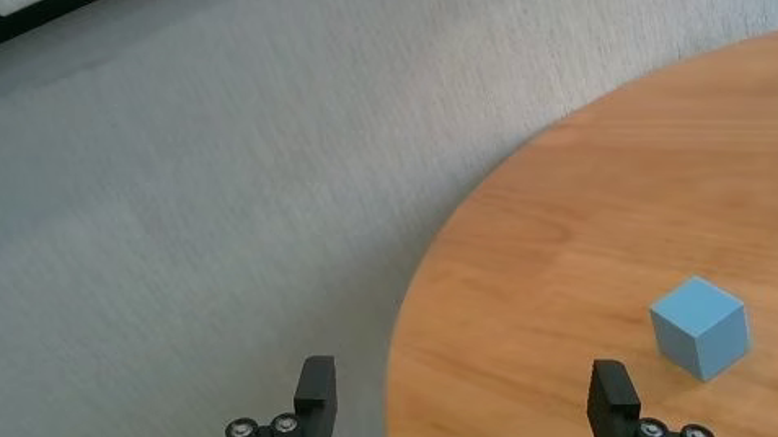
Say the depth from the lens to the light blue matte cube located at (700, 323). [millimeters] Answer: Its depth is about 284 millimeters.
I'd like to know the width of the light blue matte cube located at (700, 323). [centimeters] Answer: I'd put it at 4.3 centimeters.
